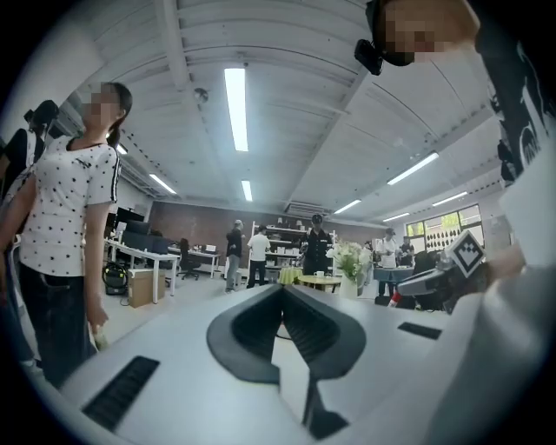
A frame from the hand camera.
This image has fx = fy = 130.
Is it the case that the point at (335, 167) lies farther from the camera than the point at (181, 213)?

no

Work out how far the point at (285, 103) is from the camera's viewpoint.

around 1.42 metres

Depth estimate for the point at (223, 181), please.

around 3.35 metres

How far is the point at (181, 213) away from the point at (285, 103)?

around 4.69 metres

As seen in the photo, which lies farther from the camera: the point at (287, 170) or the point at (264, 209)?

the point at (264, 209)

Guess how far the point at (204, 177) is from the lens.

around 3.33 metres

